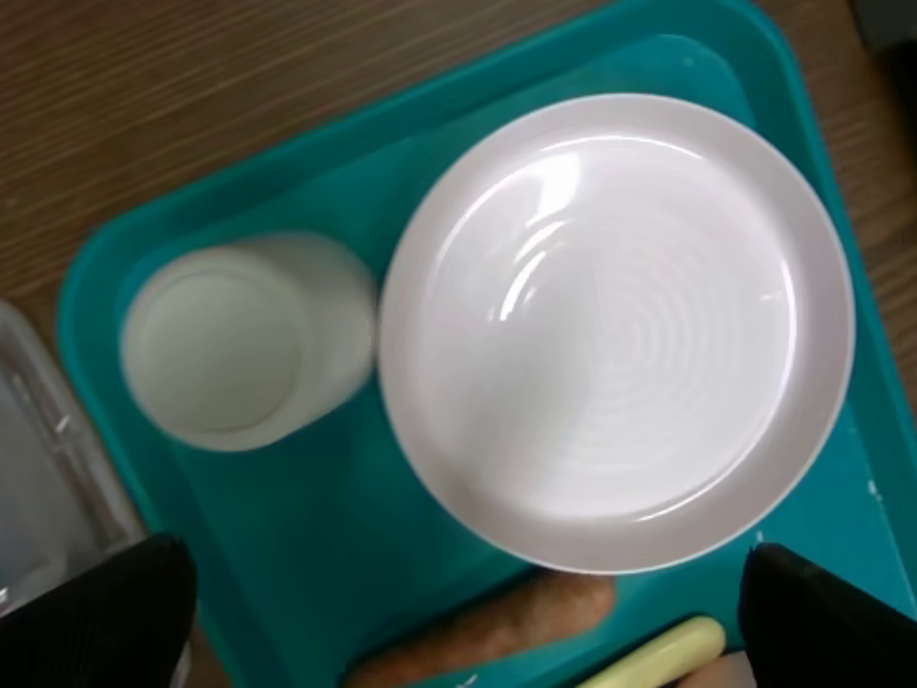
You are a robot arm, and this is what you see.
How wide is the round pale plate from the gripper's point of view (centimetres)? 18.5
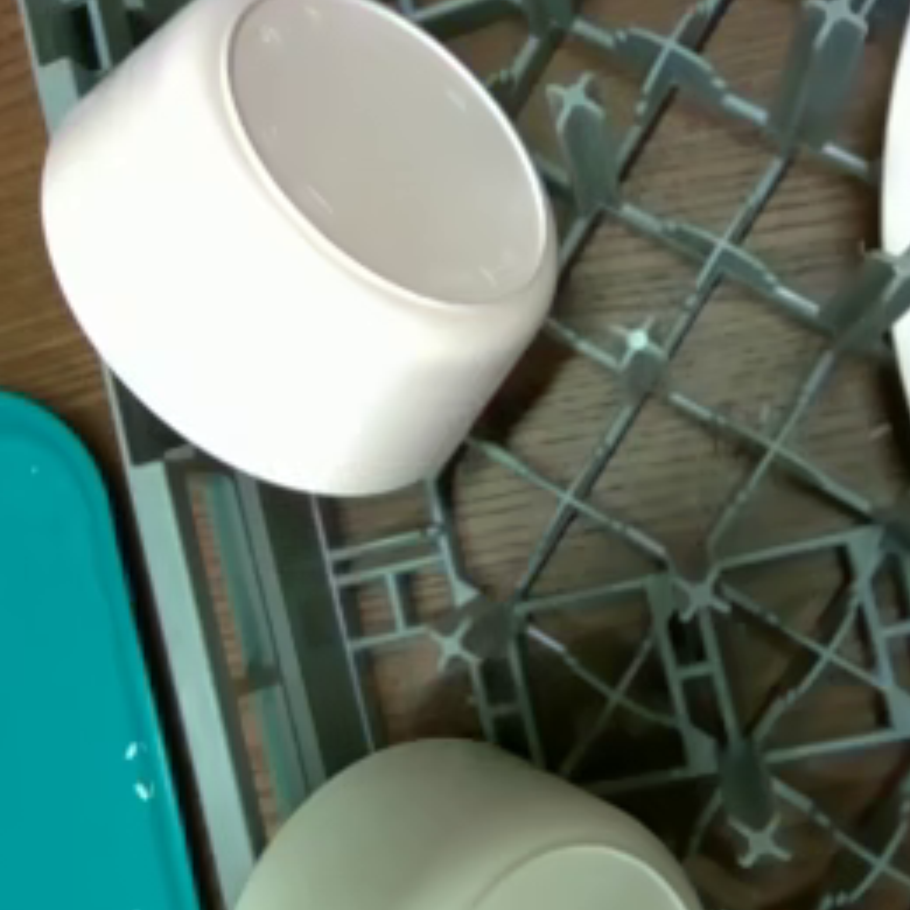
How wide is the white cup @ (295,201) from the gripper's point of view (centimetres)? 9.9
